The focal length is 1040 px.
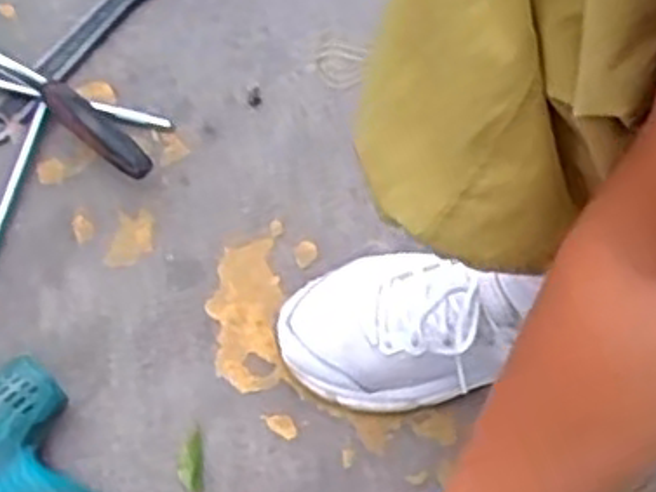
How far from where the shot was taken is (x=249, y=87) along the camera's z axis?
2.637ft

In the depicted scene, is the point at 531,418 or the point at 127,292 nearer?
the point at 531,418

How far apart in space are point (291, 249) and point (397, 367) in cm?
13.3

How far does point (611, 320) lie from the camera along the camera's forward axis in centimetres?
37.8

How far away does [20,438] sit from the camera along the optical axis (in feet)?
2.160

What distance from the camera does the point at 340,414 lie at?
0.701 metres

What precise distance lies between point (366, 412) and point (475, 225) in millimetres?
295

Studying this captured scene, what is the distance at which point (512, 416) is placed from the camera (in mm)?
414

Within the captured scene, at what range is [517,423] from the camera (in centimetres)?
41.3

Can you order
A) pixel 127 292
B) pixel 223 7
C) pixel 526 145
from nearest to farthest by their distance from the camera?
pixel 526 145
pixel 127 292
pixel 223 7

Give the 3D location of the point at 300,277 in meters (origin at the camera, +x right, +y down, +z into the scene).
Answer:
(-0.020, 0.022, 0.747)

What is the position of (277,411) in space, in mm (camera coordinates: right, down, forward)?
(-34, 112, 705)

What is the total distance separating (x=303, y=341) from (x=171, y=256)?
0.127 metres

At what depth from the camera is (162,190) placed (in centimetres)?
77.3

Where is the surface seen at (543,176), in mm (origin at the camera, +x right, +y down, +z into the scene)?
(85, -27, 414)

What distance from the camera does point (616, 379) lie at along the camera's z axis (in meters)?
0.389

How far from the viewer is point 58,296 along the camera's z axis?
2.422ft

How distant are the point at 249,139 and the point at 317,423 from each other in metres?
0.226

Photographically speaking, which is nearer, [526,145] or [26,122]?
[526,145]

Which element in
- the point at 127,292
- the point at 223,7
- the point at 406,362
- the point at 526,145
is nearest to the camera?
the point at 526,145

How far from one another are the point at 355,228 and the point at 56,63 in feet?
0.902

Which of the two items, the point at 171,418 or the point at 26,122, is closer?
the point at 171,418

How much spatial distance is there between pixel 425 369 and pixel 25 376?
0.847ft
